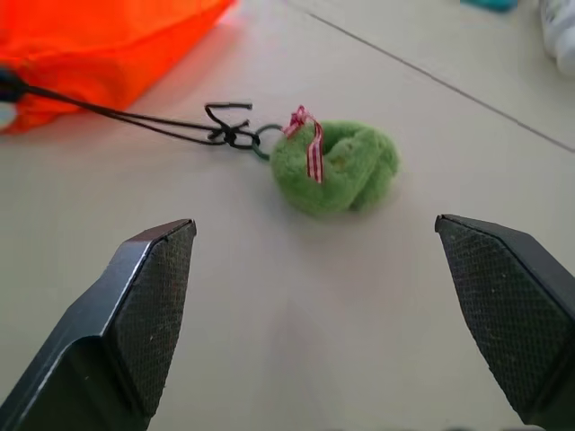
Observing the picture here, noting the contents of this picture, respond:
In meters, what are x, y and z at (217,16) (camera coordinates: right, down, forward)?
(-0.052, -0.156, 0.279)

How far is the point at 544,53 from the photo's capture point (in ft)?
1.010

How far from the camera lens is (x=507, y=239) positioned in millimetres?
75

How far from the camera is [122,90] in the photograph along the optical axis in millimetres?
216

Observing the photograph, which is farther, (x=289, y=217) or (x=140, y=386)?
(x=289, y=217)

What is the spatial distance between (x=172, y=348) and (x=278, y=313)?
0.072 m

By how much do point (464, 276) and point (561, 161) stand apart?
191 millimetres

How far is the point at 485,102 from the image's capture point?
26.0 centimetres

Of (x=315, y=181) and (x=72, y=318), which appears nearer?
(x=72, y=318)

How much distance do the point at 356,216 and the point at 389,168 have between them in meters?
0.032

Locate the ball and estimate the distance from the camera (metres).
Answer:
(333,166), 0.178 metres

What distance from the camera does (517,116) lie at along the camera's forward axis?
249 mm

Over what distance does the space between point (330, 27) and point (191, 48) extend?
0.424ft

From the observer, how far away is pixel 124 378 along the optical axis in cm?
6.1

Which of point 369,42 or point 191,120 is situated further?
point 369,42

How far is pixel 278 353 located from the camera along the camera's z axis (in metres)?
0.135

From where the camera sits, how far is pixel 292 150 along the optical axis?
7.27 inches

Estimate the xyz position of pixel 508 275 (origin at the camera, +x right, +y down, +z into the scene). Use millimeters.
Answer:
(45, 12, 71)
